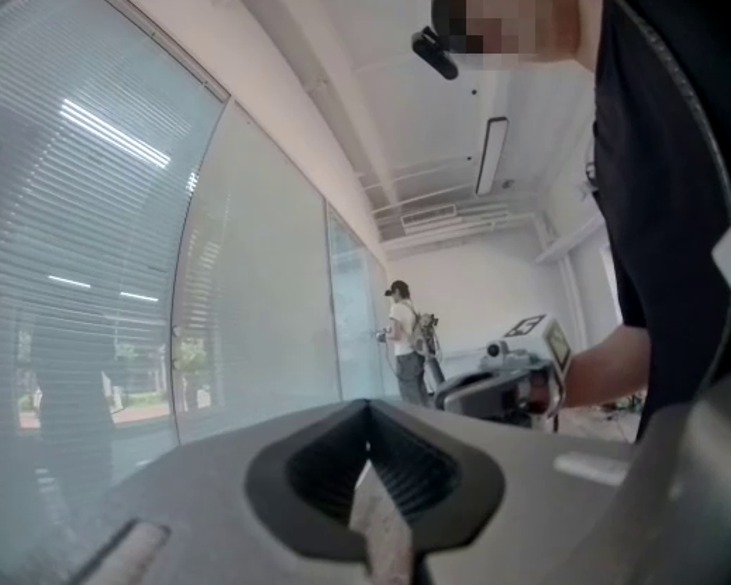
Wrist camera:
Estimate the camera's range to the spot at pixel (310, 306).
1.21 m
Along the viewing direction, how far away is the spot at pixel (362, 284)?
2.24 m
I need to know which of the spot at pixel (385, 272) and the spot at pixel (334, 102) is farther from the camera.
the spot at pixel (385, 272)
